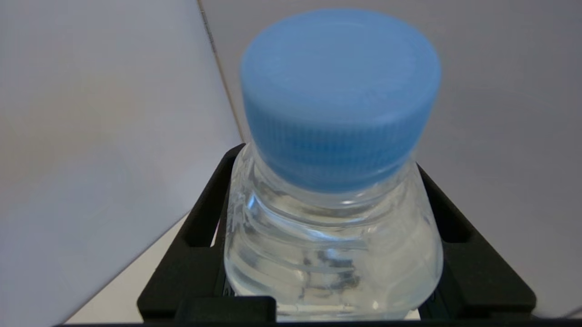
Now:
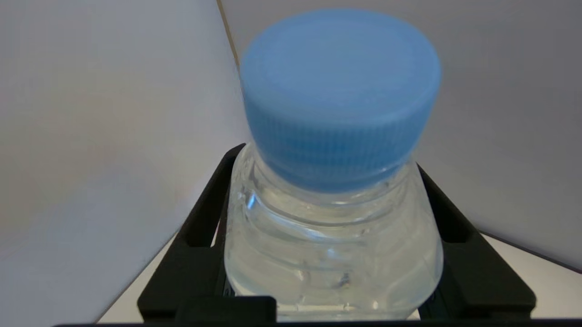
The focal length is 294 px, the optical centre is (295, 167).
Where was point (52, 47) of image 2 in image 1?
[95, 95]
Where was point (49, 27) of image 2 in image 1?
[95, 83]
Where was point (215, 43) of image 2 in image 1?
[209, 89]
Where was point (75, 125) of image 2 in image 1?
[103, 143]
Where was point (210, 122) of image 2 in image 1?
[203, 145]
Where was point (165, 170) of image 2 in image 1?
[164, 180]
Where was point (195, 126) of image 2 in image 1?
[190, 148]
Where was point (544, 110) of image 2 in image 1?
[420, 157]
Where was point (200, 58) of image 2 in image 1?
[196, 99]
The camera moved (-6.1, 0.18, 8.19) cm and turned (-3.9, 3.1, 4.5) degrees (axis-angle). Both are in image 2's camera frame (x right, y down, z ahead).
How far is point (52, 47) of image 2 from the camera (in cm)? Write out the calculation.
Match in image 1: (95, 95)
Lens distortion: small
Corrected for the turn = (95, 95) rotated by (3.9, -3.1, -4.5) degrees = (61, 88)
Parallax in y = 88 - 47 = 41 px
Pixels from centre = 88 - 167 = -79 px
Depth = (focal length * move down - pixels from centre * move ahead) / parallax = (294 * 0.18 - (-79) * 8.19) / 41 = (52.92 - (-647.01)) / 41 = 699.93 / 41 = 17.1 cm
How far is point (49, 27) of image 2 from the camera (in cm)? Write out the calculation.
Match in image 1: (95, 83)
Lens distortion: small
Corrected for the turn = (95, 83) rotated by (3.9, -3.1, -4.5) degrees = (59, 75)
Parallax in y = 75 - 27 = 48 px
Pixels from centre = 75 - 167 = -92 px
Depth = (focal length * move down - pixels from centre * move ahead) / parallax = (294 * 0.18 - (-92) * 8.19) / 48 = (52.92 - (-753.48)) / 48 = 806.4 / 48 = 16.8 cm
